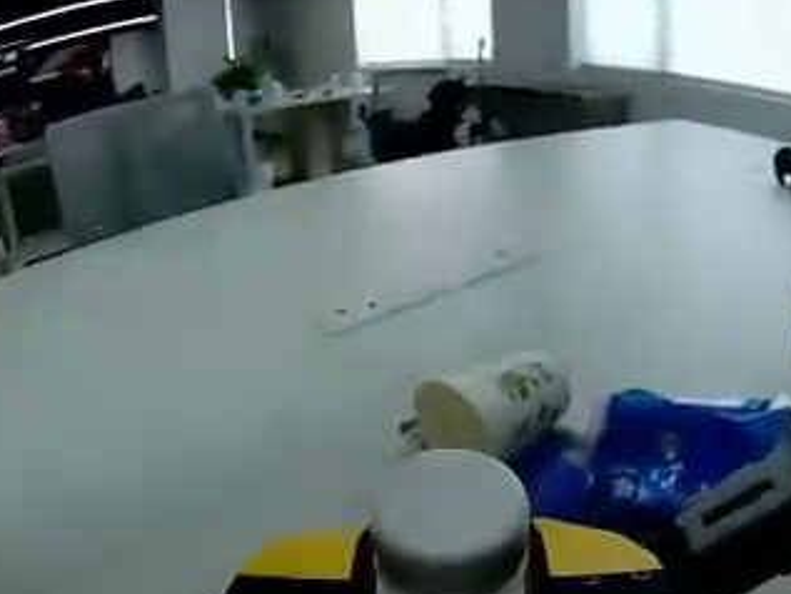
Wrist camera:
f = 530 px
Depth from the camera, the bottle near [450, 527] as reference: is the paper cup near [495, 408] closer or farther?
Farther.
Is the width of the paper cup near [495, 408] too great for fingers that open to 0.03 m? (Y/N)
Y.
